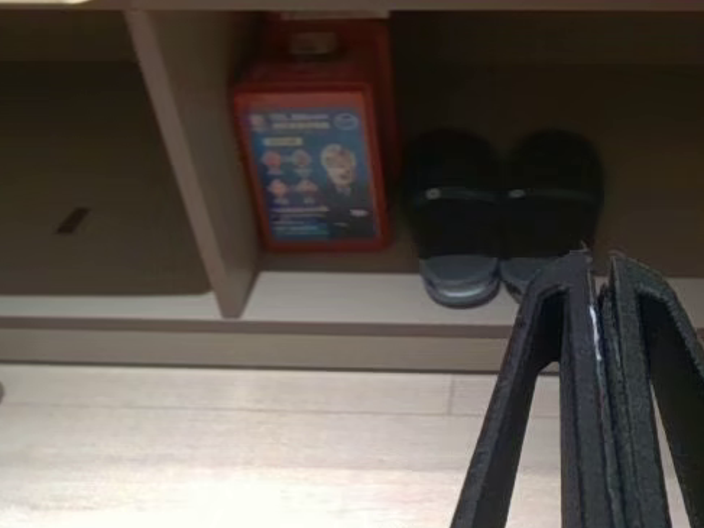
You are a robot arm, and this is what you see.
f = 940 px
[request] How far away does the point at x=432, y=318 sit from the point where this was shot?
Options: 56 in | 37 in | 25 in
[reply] 37 in
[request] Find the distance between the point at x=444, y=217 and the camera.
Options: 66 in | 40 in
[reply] 40 in
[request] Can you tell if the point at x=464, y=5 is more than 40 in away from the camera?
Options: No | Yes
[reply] No
